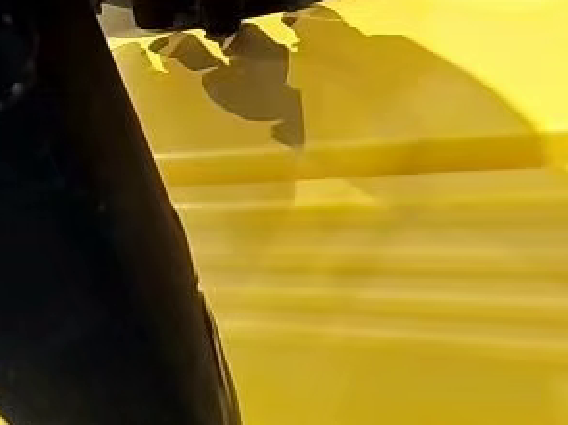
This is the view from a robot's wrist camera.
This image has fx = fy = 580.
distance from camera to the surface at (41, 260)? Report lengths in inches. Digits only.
2
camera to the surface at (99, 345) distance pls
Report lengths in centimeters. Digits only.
7
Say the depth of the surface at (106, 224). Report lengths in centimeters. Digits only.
6
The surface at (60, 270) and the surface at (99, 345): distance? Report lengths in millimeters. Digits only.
12
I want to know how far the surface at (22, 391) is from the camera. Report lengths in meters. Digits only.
0.07
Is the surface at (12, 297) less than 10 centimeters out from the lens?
yep
